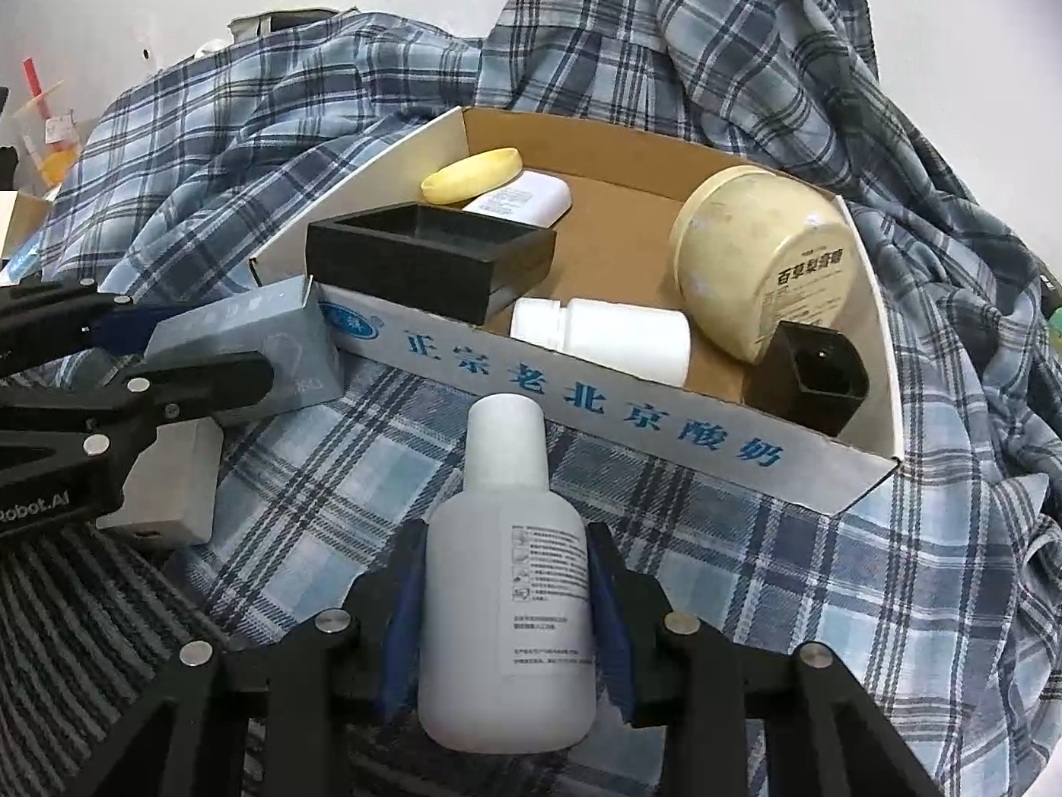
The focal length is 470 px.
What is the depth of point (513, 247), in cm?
14.0
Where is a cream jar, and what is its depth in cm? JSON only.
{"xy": [761, 262], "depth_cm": 12.5}
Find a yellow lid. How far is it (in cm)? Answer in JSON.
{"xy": [472, 174], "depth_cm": 23.0}
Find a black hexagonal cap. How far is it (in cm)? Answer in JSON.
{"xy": [817, 376], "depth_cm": 12.3}
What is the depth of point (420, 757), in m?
0.10
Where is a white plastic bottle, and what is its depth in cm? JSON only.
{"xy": [507, 589], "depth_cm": 8.8}
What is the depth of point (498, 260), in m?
0.13
